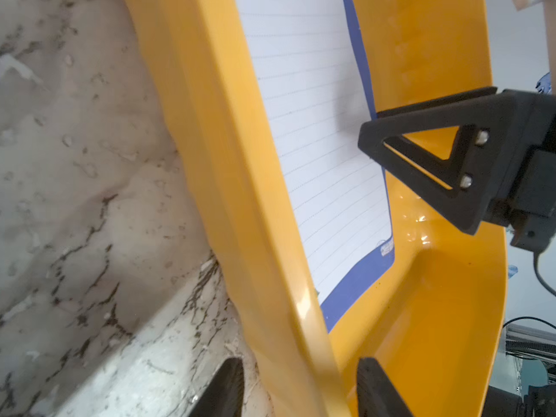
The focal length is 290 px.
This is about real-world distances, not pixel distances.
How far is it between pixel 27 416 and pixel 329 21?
8.09 inches

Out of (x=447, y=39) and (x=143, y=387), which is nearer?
(x=143, y=387)

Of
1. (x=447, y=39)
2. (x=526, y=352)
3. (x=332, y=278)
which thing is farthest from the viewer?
(x=526, y=352)

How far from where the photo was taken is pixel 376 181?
20.7 cm

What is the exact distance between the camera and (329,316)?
176mm

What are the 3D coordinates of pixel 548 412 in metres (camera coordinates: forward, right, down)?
(0.270, 0.271, 0.191)

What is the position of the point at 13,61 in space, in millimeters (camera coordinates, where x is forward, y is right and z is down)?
(89, -77, -40)

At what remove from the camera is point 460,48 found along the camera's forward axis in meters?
0.195

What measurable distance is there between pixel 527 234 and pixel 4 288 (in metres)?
0.199

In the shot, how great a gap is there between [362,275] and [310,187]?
3.16 inches

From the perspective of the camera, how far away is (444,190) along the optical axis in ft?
0.482

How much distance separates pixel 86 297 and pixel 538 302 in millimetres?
740

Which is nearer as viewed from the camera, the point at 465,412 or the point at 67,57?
the point at 67,57

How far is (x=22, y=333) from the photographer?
89 millimetres

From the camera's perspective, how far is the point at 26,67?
90 mm

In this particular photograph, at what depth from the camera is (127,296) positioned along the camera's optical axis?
108 mm

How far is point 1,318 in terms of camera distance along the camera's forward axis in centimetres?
8.7

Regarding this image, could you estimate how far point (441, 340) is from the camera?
21.9 centimetres

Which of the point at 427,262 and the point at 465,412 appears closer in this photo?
the point at 465,412

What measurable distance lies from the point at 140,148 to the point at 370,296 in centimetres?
18.2

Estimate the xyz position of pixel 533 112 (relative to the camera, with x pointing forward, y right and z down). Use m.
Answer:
(0.118, 0.111, -0.039)

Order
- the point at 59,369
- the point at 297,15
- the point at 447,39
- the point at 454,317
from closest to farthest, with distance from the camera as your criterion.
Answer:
the point at 59,369 → the point at 297,15 → the point at 447,39 → the point at 454,317
